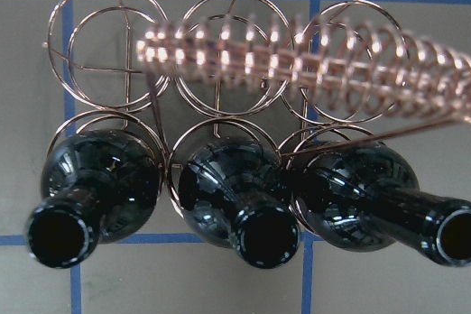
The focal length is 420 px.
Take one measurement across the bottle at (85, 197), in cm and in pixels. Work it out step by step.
Real size ≈ 6.6 cm
Opposite edges: (41, 184), (148, 217)
Size in pixels = √((148 - 41)² + (217 - 184)²) = 112 px
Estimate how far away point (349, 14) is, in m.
0.406
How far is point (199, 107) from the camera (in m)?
0.407
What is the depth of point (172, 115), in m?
0.408
